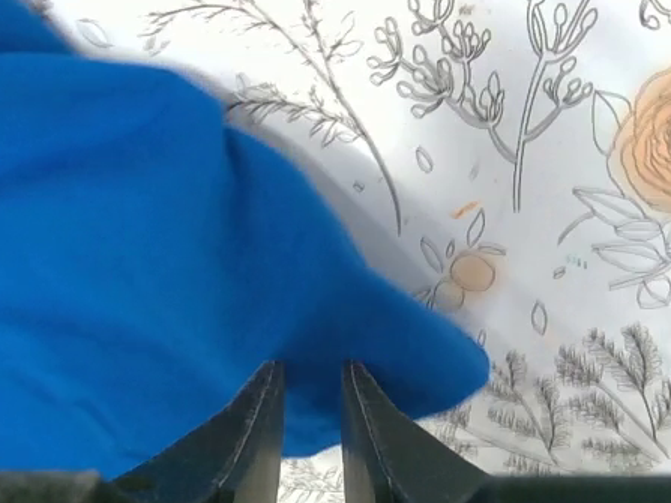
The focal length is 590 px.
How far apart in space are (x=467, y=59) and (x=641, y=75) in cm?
4.2

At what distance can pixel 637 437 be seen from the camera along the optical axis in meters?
0.181

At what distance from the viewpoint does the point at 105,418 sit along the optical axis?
7.96 inches

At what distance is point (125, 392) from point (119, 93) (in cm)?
9.8

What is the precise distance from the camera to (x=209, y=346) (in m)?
0.183

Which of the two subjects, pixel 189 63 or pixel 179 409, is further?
pixel 179 409

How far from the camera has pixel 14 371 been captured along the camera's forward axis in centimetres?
20.2

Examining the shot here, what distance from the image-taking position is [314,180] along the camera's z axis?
17.3 centimetres

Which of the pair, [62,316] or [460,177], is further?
[62,316]

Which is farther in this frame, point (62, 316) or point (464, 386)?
point (62, 316)

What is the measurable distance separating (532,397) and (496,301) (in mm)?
35

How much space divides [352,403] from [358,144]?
0.076m

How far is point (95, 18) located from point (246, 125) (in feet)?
0.171

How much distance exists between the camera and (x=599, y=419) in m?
0.181

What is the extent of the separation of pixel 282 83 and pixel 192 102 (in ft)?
0.084

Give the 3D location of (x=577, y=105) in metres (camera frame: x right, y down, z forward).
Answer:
(0.061, -0.037, 0.154)

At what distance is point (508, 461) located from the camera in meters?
0.192

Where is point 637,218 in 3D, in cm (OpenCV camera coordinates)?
(8.0, -0.9, 16.0)

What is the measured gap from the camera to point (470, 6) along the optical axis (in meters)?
0.151

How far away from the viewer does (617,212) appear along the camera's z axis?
16.0cm

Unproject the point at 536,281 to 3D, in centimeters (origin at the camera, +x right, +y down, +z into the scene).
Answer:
(5.8, 0.9, 17.1)
